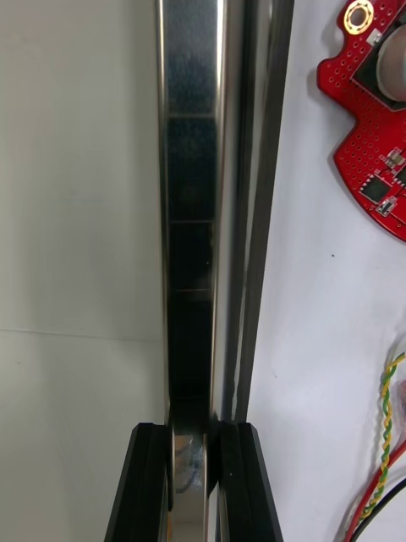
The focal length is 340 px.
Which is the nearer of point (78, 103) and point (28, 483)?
point (78, 103)

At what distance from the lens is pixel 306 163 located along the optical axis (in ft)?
0.295

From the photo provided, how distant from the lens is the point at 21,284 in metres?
0.107

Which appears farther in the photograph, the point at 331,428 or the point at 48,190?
the point at 331,428

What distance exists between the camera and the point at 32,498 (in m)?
0.145

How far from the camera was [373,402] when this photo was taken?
4.63 inches

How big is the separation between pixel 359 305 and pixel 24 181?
10.7 cm

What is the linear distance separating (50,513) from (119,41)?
185 mm

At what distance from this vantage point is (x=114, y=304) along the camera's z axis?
10.8cm

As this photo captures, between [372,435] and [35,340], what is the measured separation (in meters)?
0.127

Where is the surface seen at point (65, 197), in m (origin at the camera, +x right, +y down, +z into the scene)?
(-0.038, -0.021, 0.097)

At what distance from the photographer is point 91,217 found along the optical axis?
3.86 inches

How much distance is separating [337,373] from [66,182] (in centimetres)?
10.6

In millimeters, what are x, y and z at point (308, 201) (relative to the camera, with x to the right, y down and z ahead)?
(32, -19, 94)

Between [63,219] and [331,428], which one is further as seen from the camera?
[331,428]

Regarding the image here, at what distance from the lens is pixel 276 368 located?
11.4cm

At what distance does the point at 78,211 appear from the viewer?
0.098 metres
